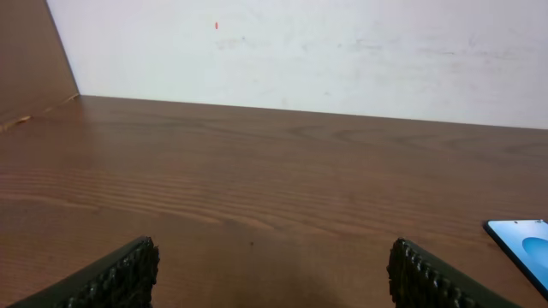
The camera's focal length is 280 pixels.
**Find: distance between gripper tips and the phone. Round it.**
about 14 in

